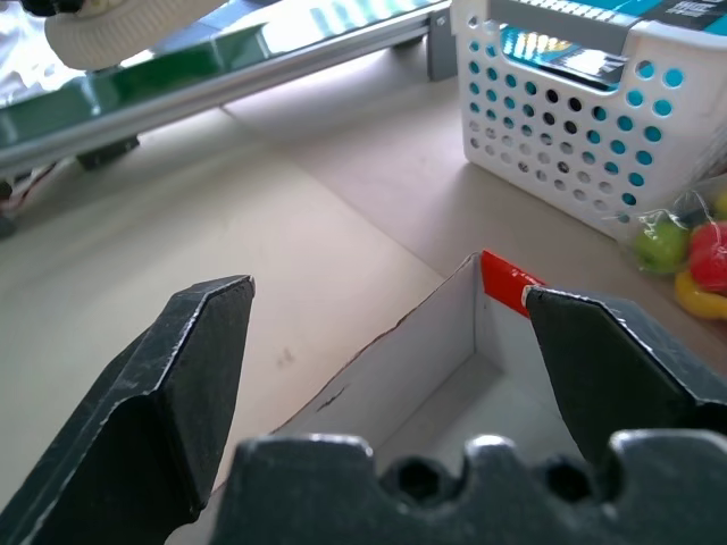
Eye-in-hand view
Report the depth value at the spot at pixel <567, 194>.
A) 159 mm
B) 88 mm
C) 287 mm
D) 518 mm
C
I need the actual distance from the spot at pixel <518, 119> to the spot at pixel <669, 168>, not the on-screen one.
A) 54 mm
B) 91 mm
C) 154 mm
B
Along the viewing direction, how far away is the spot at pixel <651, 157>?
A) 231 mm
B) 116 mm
A
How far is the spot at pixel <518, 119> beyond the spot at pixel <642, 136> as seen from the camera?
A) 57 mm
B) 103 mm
A
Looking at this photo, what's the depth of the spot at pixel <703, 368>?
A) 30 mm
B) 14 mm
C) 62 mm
C
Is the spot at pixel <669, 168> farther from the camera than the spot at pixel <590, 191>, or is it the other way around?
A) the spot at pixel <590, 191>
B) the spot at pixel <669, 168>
A
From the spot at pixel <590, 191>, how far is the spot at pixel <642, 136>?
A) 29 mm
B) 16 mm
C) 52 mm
C
